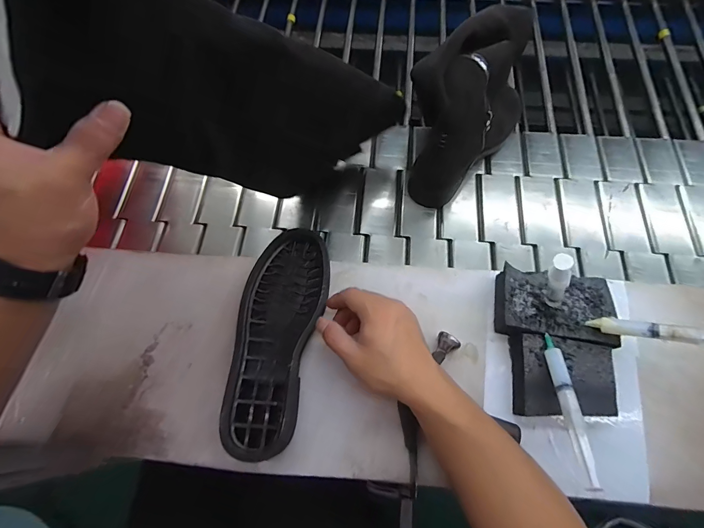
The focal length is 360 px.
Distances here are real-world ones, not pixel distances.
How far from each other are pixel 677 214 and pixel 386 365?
55.2 cm

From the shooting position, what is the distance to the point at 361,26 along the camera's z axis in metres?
1.006

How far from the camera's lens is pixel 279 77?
0.349m

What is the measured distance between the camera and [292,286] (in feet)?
1.545

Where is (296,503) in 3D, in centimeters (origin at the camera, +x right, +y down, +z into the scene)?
(-7.5, 32.9, 49.7)

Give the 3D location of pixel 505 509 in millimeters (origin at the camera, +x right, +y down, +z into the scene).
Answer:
(140, 224, 331)

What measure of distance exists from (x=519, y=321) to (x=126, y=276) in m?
0.499

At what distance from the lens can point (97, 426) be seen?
410 mm

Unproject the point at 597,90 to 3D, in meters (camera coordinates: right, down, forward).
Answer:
(0.634, -0.447, 0.936)

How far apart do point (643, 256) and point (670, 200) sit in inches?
4.81

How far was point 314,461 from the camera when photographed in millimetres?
405

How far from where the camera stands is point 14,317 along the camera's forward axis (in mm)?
249

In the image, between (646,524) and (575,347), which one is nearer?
(575,347)

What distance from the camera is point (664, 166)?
0.603 m

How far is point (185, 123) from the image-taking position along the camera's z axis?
0.989ft

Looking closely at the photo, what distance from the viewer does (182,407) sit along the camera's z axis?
0.425 meters

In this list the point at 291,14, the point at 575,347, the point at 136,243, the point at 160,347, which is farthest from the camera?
the point at 291,14

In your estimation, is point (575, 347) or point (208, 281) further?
point (208, 281)

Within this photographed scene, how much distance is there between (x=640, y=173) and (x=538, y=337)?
0.397m

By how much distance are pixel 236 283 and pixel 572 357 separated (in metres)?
0.412

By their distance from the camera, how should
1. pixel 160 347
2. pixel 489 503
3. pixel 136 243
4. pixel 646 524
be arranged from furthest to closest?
pixel 646 524 → pixel 136 243 → pixel 160 347 → pixel 489 503

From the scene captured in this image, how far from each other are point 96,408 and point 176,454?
4.27 inches

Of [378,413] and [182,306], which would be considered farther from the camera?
[182,306]
